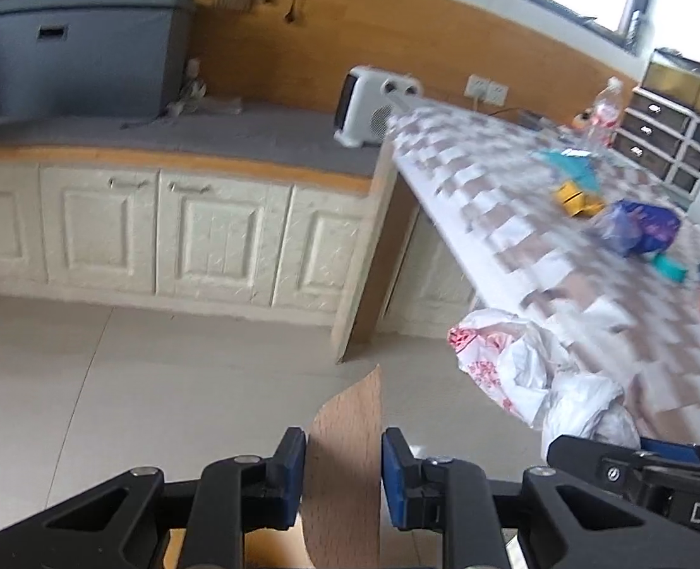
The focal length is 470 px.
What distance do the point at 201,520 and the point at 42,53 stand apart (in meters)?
1.44

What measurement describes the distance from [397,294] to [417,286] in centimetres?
6.4

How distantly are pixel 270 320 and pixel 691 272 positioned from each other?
113.3 cm

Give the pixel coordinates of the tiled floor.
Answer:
(30, 375)

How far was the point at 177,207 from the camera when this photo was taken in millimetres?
1156

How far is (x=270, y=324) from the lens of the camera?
4.590ft

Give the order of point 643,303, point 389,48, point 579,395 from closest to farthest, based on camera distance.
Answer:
1. point 579,395
2. point 643,303
3. point 389,48

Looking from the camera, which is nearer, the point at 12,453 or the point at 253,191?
the point at 12,453

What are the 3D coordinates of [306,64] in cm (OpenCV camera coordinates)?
(-14.9, -76.9, 151.7)

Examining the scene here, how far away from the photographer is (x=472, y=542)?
0.07 m

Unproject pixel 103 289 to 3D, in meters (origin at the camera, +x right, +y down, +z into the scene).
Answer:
(-0.724, 0.003, 1.254)

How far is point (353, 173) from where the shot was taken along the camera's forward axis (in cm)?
115.4

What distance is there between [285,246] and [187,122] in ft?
1.49

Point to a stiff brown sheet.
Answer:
(345, 476)

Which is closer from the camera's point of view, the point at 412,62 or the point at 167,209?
the point at 167,209

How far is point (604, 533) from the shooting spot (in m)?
0.06

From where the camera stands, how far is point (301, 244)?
1269 mm

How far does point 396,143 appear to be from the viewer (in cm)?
81.9

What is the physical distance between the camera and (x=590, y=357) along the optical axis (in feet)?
1.03
